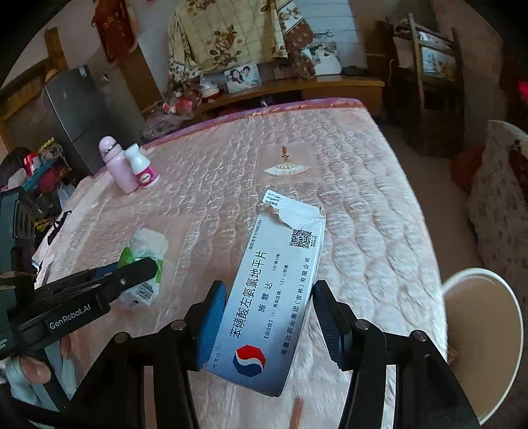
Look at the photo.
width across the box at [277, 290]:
4 cm
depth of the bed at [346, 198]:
23 cm
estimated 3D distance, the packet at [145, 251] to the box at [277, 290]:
13 cm
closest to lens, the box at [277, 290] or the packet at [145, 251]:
the box
